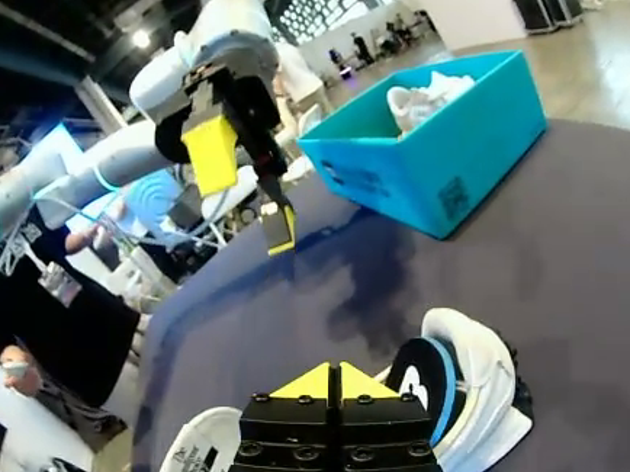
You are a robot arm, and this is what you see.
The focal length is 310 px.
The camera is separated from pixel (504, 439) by 14 centimeters.
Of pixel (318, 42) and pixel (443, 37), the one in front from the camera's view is pixel (443, 37).
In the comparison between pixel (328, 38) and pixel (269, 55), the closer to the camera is pixel (269, 55).
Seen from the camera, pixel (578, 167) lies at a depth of 28 centimeters.
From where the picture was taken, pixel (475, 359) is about 13 centimeters away.
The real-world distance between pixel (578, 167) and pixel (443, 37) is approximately 650 centimeters.
